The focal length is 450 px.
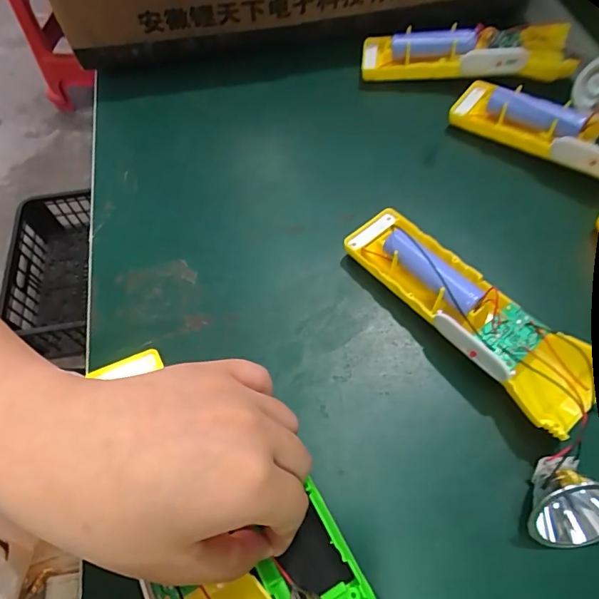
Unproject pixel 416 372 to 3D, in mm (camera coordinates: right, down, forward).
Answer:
(69, 43, 261)

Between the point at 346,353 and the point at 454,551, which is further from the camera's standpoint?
the point at 346,353

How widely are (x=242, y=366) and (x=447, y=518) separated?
0.131 meters

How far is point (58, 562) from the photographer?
0.746ft

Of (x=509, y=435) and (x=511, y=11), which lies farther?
(x=511, y=11)

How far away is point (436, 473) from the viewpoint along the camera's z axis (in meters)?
0.236

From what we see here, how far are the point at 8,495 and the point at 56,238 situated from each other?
1.259 m

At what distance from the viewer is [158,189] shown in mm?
348

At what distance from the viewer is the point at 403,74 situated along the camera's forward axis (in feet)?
1.193

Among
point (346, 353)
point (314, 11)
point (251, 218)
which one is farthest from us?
point (314, 11)

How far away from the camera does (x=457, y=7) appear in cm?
38.4

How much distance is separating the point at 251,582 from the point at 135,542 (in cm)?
8.2

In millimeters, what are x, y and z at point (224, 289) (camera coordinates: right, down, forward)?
(-51, -6, 300)

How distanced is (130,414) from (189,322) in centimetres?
12.7

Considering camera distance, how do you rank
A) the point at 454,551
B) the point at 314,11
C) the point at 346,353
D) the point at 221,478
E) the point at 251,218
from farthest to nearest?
the point at 314,11 > the point at 251,218 > the point at 346,353 > the point at 454,551 > the point at 221,478

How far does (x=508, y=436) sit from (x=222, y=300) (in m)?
0.188

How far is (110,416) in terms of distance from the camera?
16.2cm

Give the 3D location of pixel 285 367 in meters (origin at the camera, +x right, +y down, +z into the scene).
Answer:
(-0.008, 0.041, 0.270)

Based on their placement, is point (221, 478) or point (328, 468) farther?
point (328, 468)

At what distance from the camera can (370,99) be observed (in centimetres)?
36.9

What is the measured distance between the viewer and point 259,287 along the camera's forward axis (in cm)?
29.8

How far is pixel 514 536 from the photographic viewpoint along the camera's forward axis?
220 mm

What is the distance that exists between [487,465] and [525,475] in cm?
1.9
